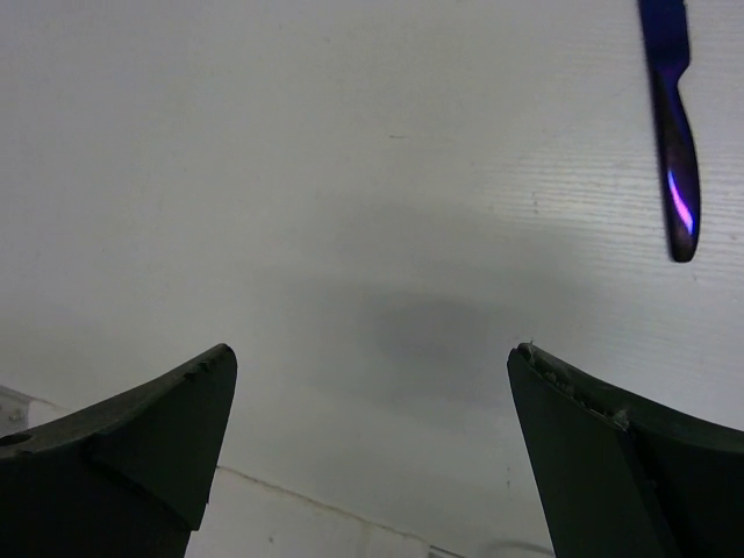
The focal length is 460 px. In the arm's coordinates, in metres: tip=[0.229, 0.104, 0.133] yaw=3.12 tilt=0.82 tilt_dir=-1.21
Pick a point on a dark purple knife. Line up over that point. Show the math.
Dark purple knife: pixel (663, 16)
Where the gripper would land: (461, 297)
Offset right in the picture ≈ 0.104 m
Offset up in the picture ≈ 0.148 m
Picture right, in the arm's axes = (cos(yaw), sin(yaw)) = (cos(3.12), sin(3.12)) = (-1.000, 0.022)
Picture up, in the arm's axes = (-sin(yaw), cos(yaw)) = (-0.022, -1.000)
Move = offset right × picture right + offset up × picture up = 0.104 × (-1.000, 0.022) + 0.148 × (-0.022, -1.000) = (-0.107, -0.146) m
Goal = tip + move = (0.229, 0.104) + (-0.107, -0.146) = (0.122, -0.042) m
Length of the move = √((-0.107)² + (-0.146)²) = 0.181 m
Lined up before the move (within 0.02 m)? 0.181 ≥ 0.02, so no
